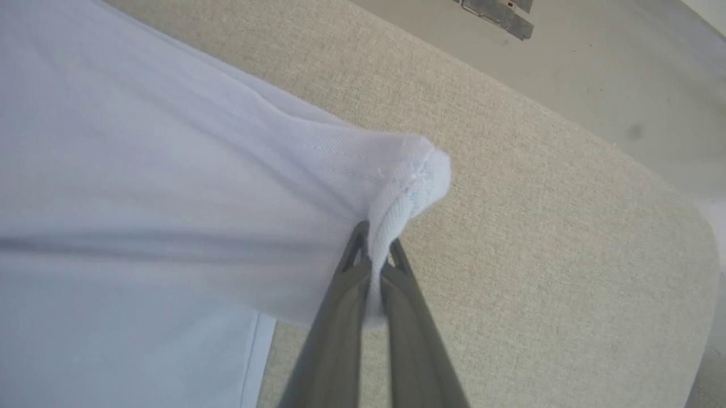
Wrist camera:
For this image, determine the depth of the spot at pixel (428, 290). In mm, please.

182mm

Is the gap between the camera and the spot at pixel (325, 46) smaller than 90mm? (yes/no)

no

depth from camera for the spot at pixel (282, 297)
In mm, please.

151mm

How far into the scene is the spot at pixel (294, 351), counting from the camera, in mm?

163mm

